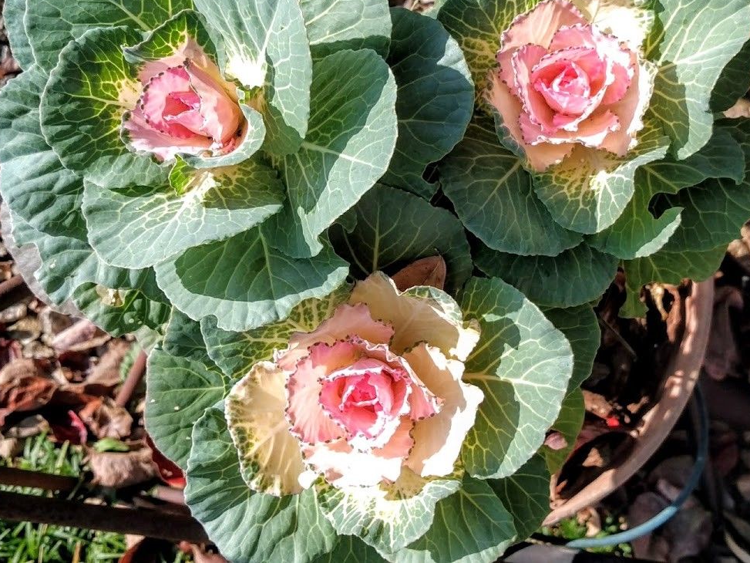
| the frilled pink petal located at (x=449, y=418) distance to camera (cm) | 55 |
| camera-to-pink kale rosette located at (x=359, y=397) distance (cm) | 54 |
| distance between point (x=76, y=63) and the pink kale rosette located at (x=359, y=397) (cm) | 22 |
